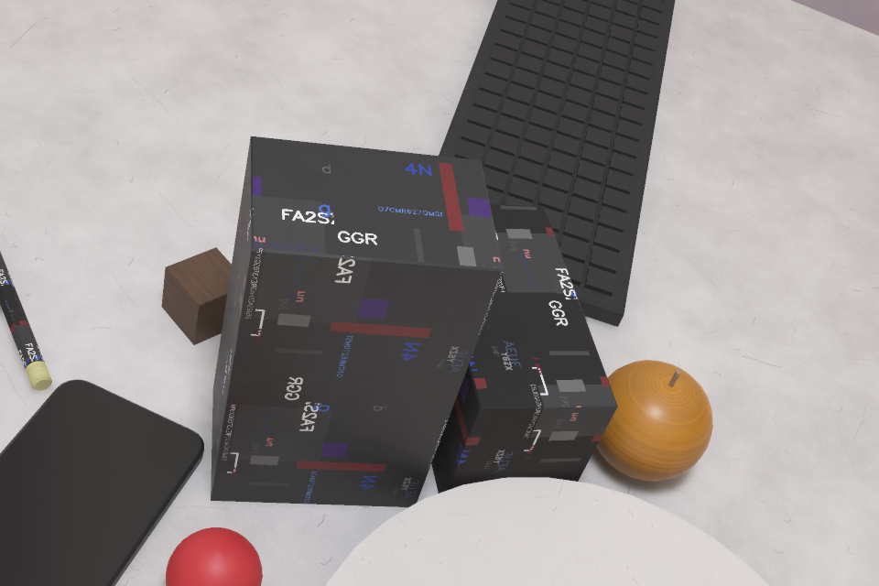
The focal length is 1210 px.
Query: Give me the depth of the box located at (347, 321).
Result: Approximately 0.471 metres.
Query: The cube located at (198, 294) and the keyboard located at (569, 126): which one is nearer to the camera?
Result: The cube.
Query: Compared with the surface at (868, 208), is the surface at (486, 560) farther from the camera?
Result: No.
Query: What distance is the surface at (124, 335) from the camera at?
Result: Approximately 0.606 metres.
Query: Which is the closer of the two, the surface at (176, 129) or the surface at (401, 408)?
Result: The surface at (401, 408).
